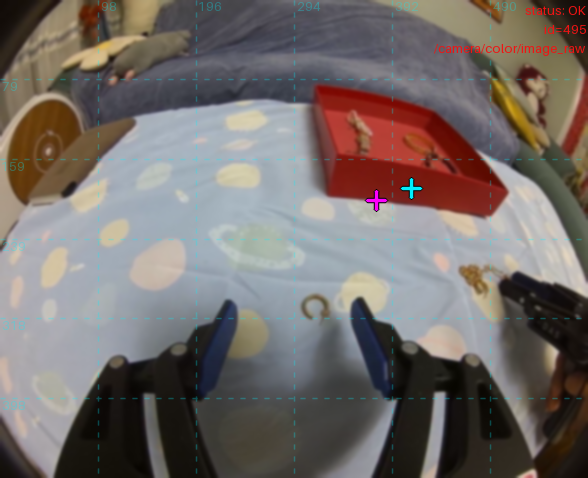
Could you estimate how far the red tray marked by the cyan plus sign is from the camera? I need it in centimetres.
19.9
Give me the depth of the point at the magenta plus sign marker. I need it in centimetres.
21.6
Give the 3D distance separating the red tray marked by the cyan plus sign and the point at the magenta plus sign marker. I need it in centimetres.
3.9
